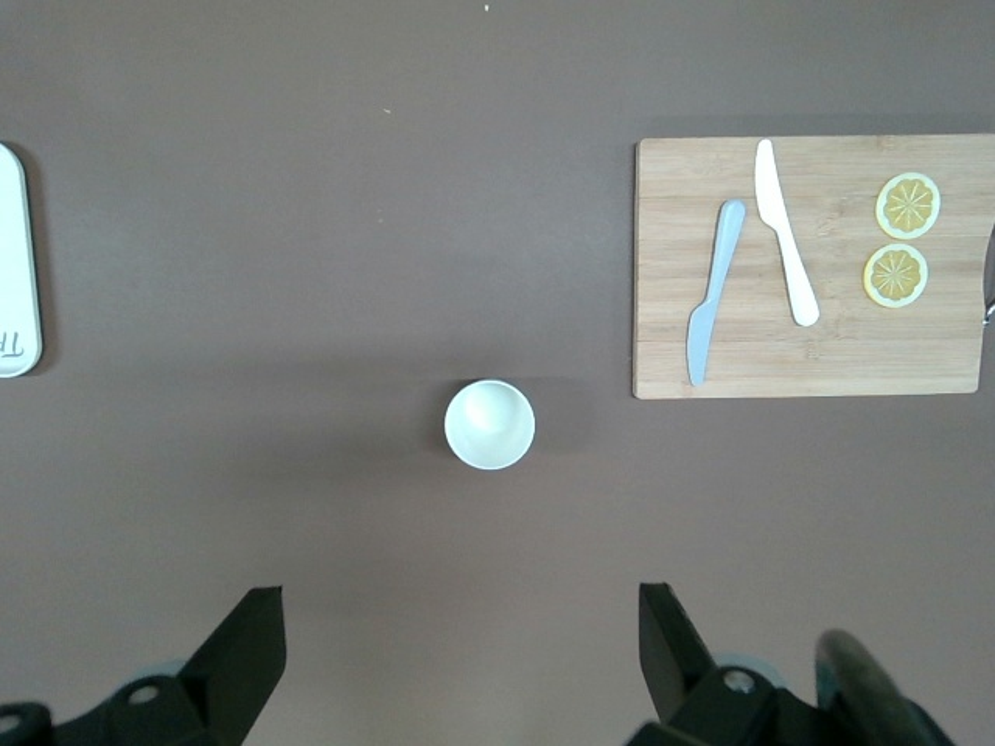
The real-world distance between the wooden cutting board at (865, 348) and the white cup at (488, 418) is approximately 36.8 cm.
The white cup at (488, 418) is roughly 8.1 cm across.
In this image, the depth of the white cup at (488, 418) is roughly 57.1 cm.
